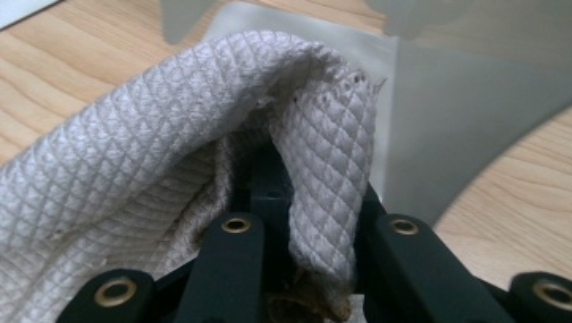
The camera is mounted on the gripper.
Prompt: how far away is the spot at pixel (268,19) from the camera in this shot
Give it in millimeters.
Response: 167 mm.

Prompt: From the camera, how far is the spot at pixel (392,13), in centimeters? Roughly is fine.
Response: 18 cm.

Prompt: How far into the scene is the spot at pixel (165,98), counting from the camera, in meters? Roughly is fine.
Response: 0.07 m.

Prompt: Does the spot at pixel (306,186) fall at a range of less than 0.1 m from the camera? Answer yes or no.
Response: Yes.

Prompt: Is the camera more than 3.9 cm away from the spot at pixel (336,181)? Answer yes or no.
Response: Yes.

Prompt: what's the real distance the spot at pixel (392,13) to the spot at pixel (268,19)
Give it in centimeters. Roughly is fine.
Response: 6 cm.

